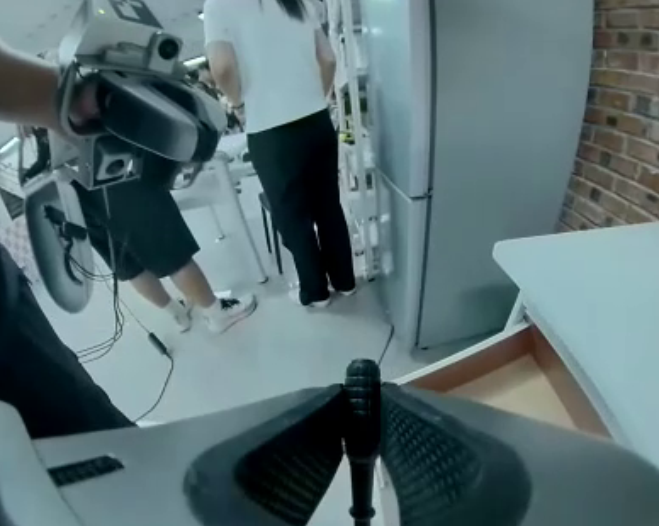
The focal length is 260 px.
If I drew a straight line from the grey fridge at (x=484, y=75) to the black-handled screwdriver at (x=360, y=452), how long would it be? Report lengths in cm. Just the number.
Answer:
67.7
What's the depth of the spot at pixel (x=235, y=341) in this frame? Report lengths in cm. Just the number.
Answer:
121.0
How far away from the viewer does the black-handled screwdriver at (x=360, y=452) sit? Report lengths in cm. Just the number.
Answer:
10.1
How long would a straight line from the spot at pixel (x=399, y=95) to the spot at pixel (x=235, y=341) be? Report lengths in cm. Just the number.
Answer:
121.3
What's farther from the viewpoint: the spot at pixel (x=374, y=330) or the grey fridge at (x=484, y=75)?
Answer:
spot at pixel (x=374, y=330)
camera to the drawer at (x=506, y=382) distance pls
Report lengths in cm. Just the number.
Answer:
36.9
